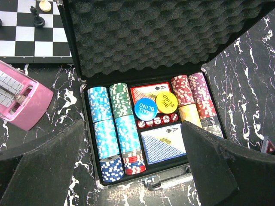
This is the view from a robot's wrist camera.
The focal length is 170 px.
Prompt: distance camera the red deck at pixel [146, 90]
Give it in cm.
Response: approx. 37.1 centimeters

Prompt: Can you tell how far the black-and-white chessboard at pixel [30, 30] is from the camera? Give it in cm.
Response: approx. 36.0 centimeters

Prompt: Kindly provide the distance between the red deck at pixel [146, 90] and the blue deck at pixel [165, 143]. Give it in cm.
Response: approx. 12.0 centimeters

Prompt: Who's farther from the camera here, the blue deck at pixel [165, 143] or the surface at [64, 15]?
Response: the blue deck at pixel [165, 143]

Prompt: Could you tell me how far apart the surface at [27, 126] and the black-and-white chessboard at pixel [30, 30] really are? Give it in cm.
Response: approx. 20.7 centimeters

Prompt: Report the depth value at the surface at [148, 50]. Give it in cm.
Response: approx. 30.0 centimeters

